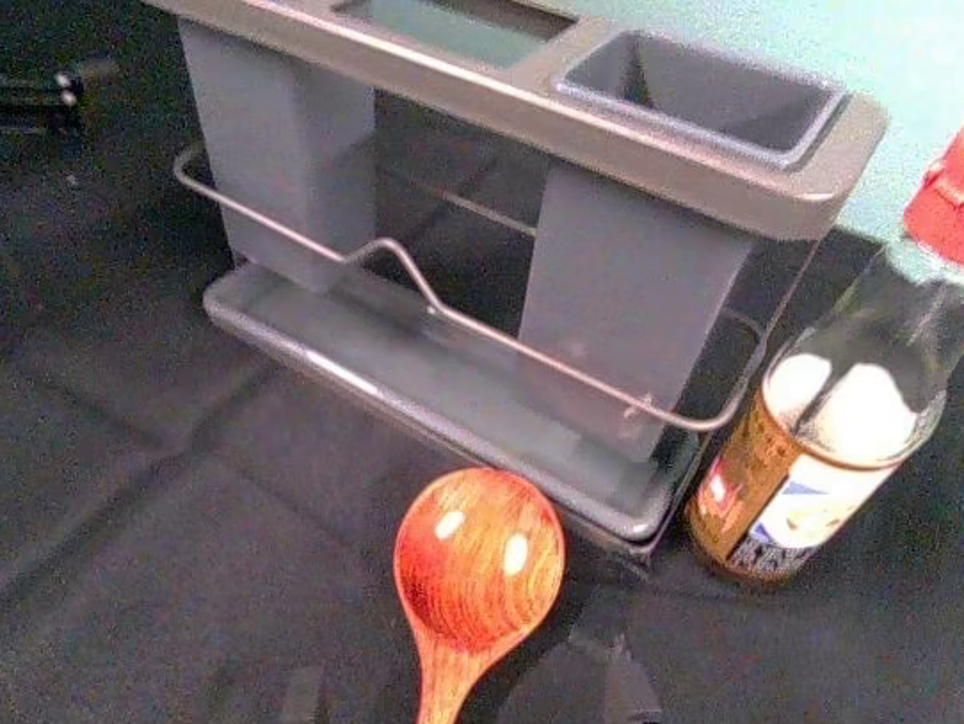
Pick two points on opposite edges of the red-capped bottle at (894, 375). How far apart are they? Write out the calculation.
Real size ≈ 4.1 cm
Endpoints: (824, 318), (940, 412)
Size in the image = √((940 − 824)² + (412 − 318)²) = 149 px
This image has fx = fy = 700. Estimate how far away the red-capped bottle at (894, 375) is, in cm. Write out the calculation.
Depth = focal length × real size ÷ size in the image = 700 × 4.1 ÷ 149 = 19.3 cm
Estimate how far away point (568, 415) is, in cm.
25.7
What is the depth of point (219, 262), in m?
0.379
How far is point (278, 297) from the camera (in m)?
0.350
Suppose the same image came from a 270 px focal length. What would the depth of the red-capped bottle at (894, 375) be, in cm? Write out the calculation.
Depth = focal length × real size ÷ size in the image = 270 × 4.1 ÷ 149 = 7.4 cm
